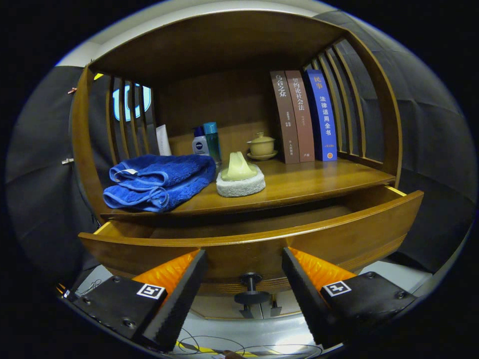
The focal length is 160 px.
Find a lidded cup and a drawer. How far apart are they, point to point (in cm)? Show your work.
Lidded cup: pixel (262, 146), depth ≈ 41.1 cm
Drawer: pixel (340, 239), depth ≈ 12.7 cm
Offset across the image ≈ 18.2 cm
Depth offset = 41.1 - 12.7 = 28.4 cm
Total distance = √(offset across the image² + depth offset²) = √(18.2² + 28.4²) = 33.7 cm
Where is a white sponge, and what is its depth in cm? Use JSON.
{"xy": [240, 185], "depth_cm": 21.8}
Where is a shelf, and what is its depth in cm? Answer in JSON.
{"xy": [300, 187], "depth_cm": 22.4}
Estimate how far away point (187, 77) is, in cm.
40.3
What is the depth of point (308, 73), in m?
0.27
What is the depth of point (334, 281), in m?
0.07
